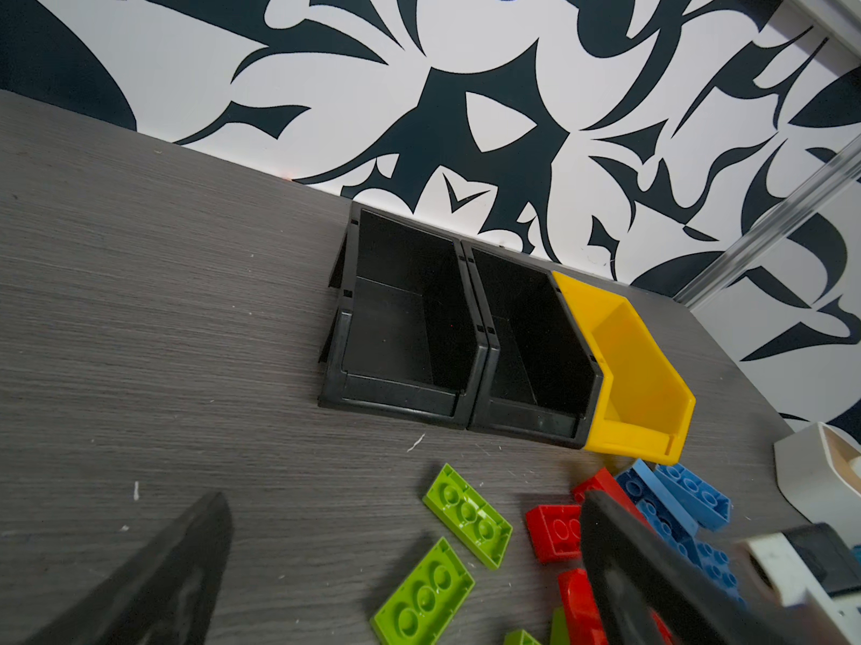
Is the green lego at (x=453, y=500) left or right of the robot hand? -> Right.
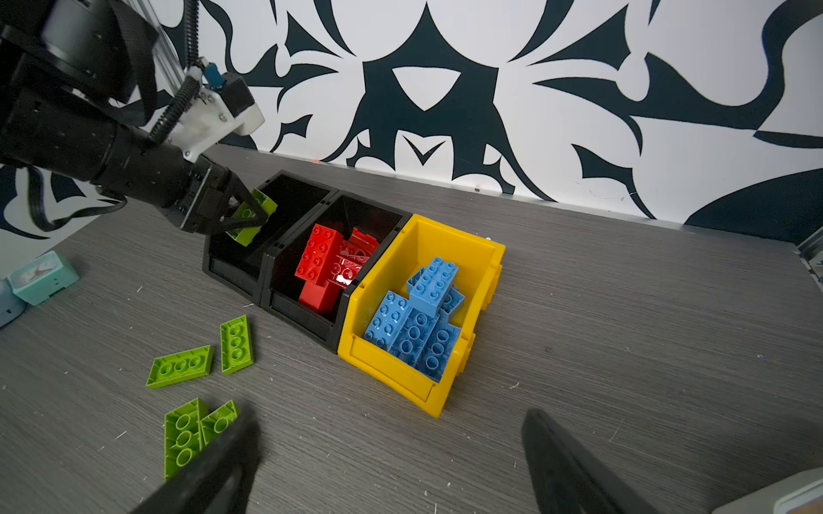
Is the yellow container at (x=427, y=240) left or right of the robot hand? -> Right.
